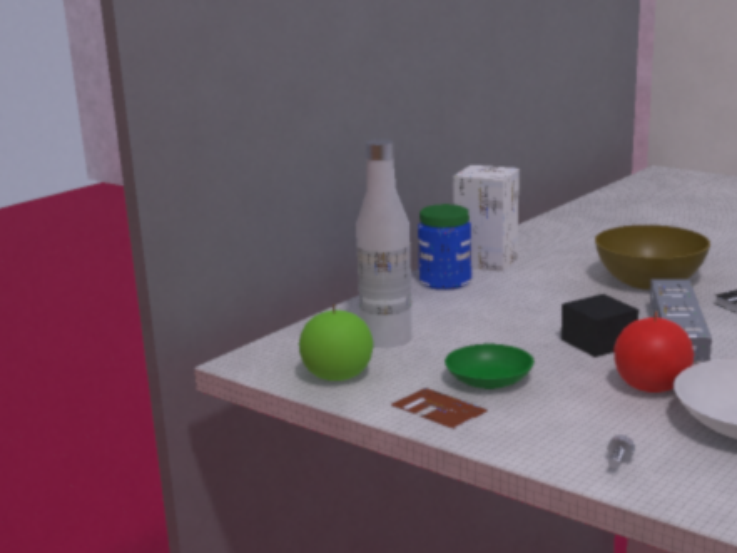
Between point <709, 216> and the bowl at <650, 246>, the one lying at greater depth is point <709, 216>.
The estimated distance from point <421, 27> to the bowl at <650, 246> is 0.4 m.
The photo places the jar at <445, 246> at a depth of 1.4 m.
